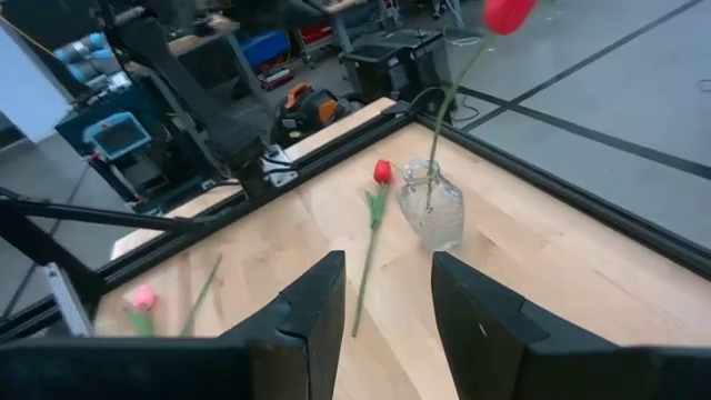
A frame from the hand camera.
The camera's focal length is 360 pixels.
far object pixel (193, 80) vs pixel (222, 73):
pixel (222, 73)
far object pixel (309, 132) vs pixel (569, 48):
pixel (569, 48)
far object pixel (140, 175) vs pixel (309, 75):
pixel (309, 75)
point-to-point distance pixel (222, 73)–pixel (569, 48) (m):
2.96
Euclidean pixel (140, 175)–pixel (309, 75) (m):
2.04
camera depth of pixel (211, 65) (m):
3.35
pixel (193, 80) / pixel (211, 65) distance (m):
3.11
